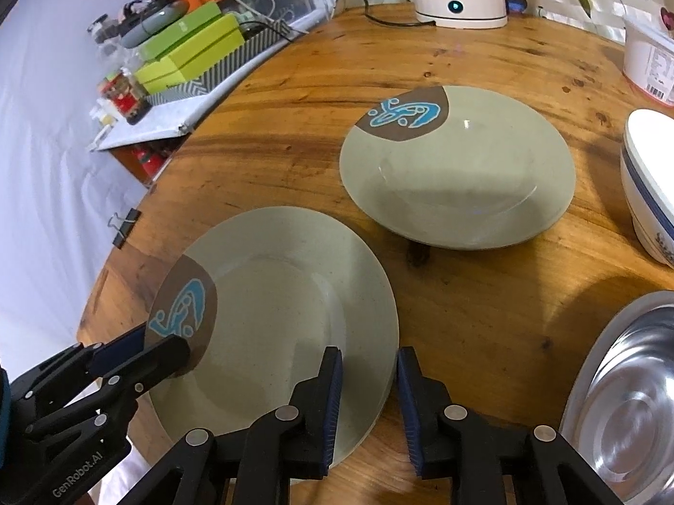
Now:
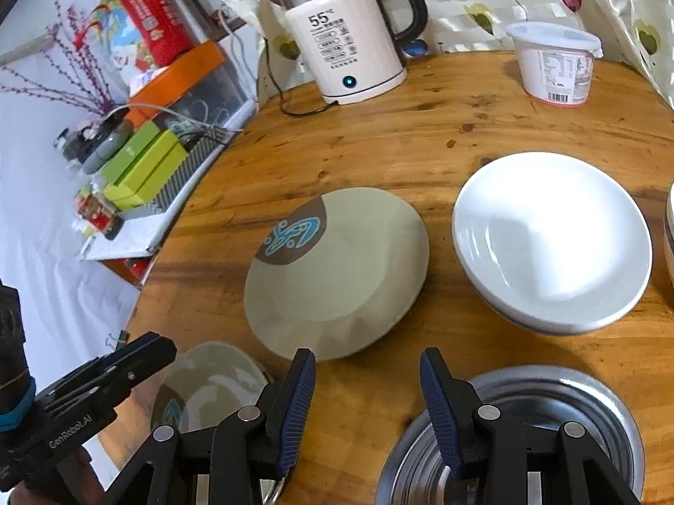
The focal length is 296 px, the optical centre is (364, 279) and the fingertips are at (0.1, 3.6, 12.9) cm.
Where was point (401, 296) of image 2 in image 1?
[544, 207]
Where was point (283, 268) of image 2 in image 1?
[392, 144]
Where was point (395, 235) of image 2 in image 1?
[533, 145]
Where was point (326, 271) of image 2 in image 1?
[446, 159]
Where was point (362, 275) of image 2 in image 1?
[493, 172]
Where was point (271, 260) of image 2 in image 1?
[377, 133]
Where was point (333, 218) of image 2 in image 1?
[455, 111]
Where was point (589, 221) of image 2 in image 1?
out of view
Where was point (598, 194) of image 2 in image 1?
out of view
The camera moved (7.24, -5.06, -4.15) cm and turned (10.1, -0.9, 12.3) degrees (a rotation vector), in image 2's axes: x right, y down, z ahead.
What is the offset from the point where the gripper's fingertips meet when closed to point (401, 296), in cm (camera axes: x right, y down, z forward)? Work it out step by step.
Same point in image 1: (544, 207)
Lens distortion: too large to triangulate
Depth: about 18.3 cm
Right of the camera = (x - centre x) * depth / focal length = (401 - 364) * 18.3 / 296 = 2.3 cm
Down from the camera = (y - centre y) * depth / focal length = (296 - 279) * 18.3 / 296 = 1.1 cm
Offset = (right, down, depth) - fingertips = (2.3, 1.1, 18.3) - (0.1, 3.6, 12.9) = (2.2, -2.5, 5.4) cm
If I closed now, would that point be between the fingertips? no
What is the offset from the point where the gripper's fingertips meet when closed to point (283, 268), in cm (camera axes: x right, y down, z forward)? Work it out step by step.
Same point in image 1: (392, 144)
Lens distortion: small
Corrected for the turn = (392, 144) rotated by (-10.1, 0.9, -12.3) degrees = (373, 199)
Parallax in x = 373 - 283 = 90 px
Pixels from centre = 373 - 364 = 9 px
Depth = (focal length * move right - pixels from centre * move ahead) / parallax = (296 * 7.24 - 9 * (-4.15)) / 90 = (2143.04 - (-37.35)) / 90 = 2180.39 / 90 = 24.2 cm
Right of the camera: about -6.8 cm
Down from the camera: about -0.9 cm
Offset = (right, down, depth) - fingertips = (-6.8, -0.9, 24.2) - (0.1, 3.6, 12.9) = (-6.9, -4.5, 11.3) cm
If I closed now, would that point be between the fingertips? no
